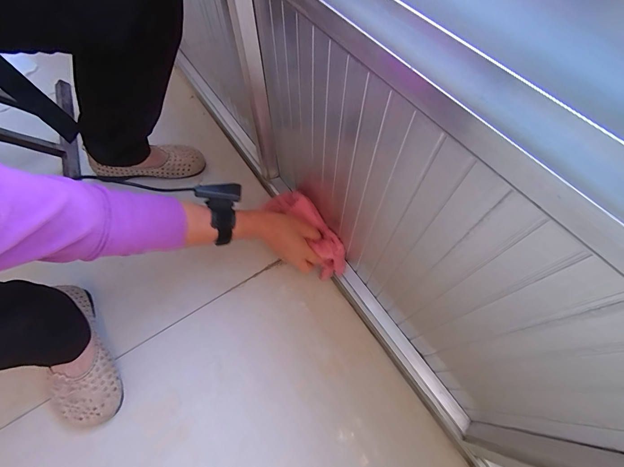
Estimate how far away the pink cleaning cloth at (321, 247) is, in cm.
53.6
